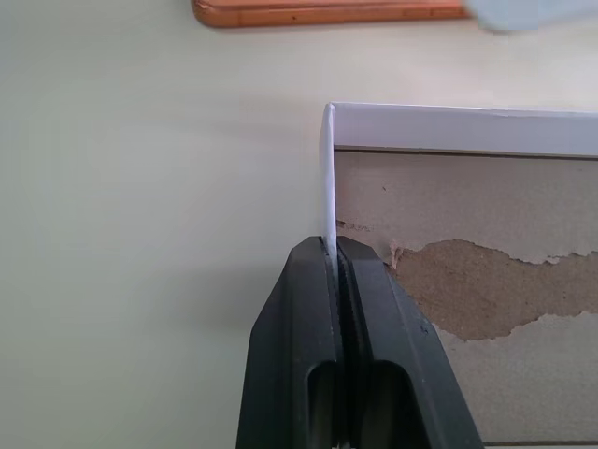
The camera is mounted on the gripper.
(1) Give me the range from the camera to the point at (x=374, y=165).
Solution: 12.2 cm.
(2) For this image, determine the depth of the point at (x=380, y=216).
Solution: 11.5 cm.
(3) Estimate the distance that separates the point at (x=519, y=261) and the point at (x=439, y=143).
Solution: 4.5 cm.
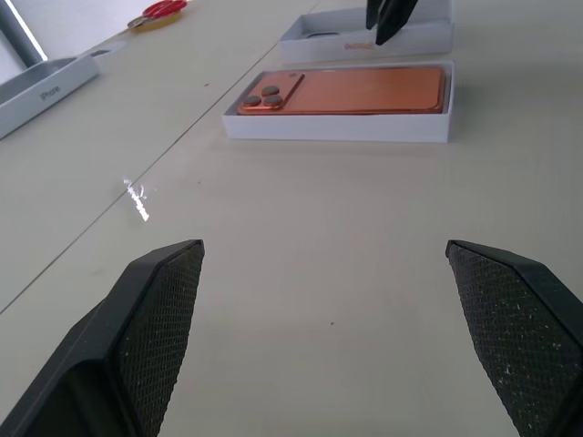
(4) Give me the range from the camera to the point at (x=395, y=112).
Solution: 24.7 cm.
(5) For this image, determine the depth of the point at (x=338, y=80).
Solution: 30.4 cm.
(6) Estimate the distance that separates the point at (x=72, y=236) and the point at (x=395, y=112).
Solution: 24.4 cm.
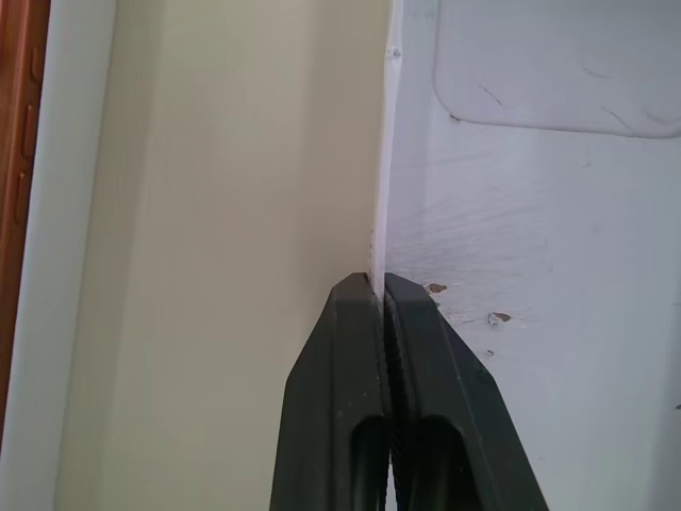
(7) Give me the range from the camera to the point at (x=184, y=145).
Solution: 10.8 cm.
(8) For this image, determine the depth of the point at (x=555, y=159).
Solution: 10.9 cm.
(9) Estimate the distance that separates the point at (x=584, y=70) and the point at (x=664, y=450).
Solution: 10.6 cm.
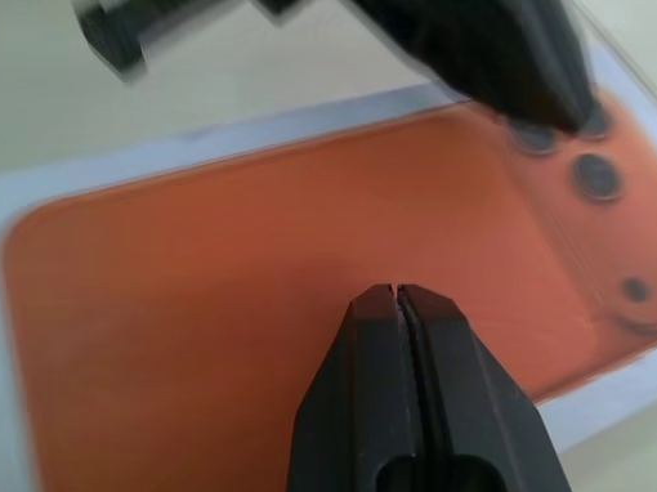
(10) Give me the range from the camera to the point at (x=626, y=197).
Solution: 13.2 cm.
(11) For this image, determine the depth of the point at (x=468, y=23).
Solution: 10.7 cm.
(12) Estimate the distance that separates the point at (x=329, y=371) and the point at (x=626, y=197).
Solution: 10.5 cm.
